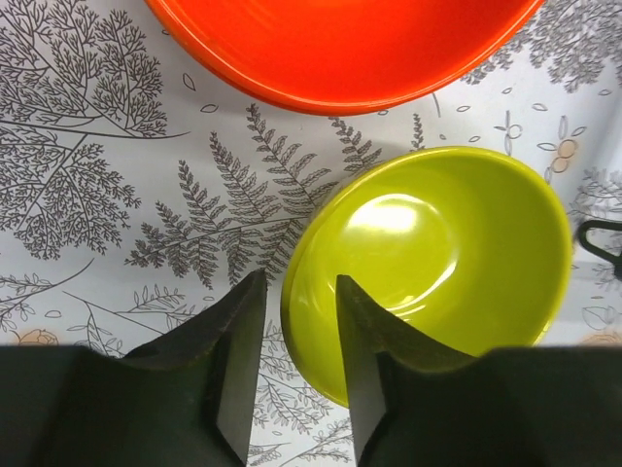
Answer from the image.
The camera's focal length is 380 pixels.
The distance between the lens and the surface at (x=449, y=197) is 0.165 meters.
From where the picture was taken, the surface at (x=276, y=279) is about 0.186 meters away.
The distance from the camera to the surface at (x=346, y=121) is 0.163 meters.
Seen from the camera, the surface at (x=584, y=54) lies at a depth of 0.168 meters.
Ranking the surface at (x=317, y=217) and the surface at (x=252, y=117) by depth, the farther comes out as the surface at (x=252, y=117).
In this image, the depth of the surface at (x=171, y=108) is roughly 0.151 meters.
